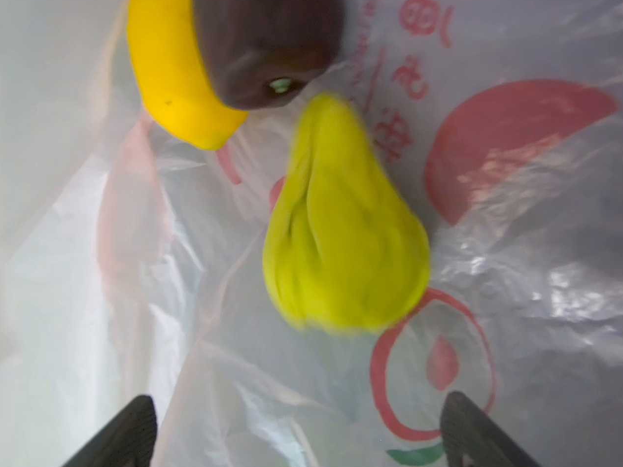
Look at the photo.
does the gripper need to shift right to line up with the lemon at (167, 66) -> No.
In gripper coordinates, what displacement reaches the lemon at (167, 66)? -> Left: 5.8cm, up: 8.0cm, forward: 11.2cm.
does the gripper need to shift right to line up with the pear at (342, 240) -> Yes.
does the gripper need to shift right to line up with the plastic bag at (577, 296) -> Yes.
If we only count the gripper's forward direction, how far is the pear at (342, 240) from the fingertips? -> 3.8cm.
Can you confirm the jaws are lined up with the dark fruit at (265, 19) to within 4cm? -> No.
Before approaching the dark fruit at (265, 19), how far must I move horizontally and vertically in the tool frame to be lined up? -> Left: 0.8cm, up: 9.5cm.
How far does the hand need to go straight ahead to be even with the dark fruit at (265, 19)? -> 7.3cm.
